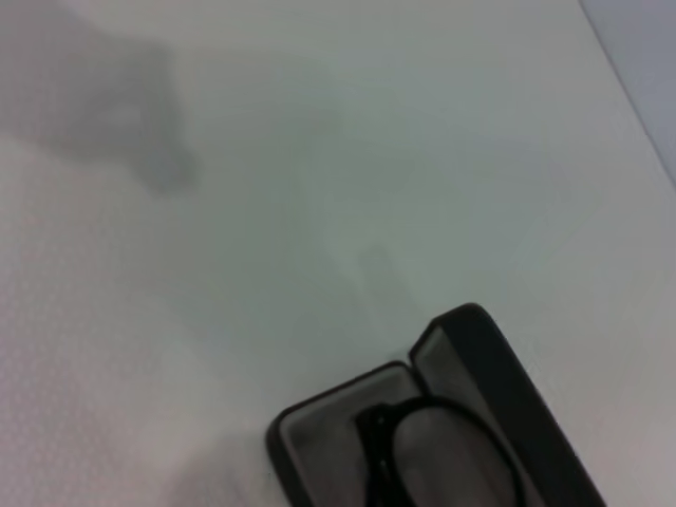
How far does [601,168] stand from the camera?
0.416m

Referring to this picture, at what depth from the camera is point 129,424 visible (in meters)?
0.227

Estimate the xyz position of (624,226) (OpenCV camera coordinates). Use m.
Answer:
(0.174, -0.018, 0.402)

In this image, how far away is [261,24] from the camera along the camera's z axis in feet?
1.138

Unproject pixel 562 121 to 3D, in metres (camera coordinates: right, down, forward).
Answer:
(0.141, -0.087, 0.419)

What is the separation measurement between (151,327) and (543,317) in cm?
20.1

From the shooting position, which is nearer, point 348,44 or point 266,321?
point 266,321

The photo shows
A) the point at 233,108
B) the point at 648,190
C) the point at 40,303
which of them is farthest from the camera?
the point at 648,190

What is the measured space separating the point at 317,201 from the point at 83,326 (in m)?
0.122

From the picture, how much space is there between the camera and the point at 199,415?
0.238 m

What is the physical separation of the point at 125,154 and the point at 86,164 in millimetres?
17

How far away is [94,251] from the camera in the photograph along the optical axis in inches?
9.80

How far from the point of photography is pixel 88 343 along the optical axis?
0.234 meters

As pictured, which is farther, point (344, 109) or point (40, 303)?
point (344, 109)

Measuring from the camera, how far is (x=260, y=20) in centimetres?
34.8

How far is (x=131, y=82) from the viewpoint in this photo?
0.295 metres

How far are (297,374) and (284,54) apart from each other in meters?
0.180
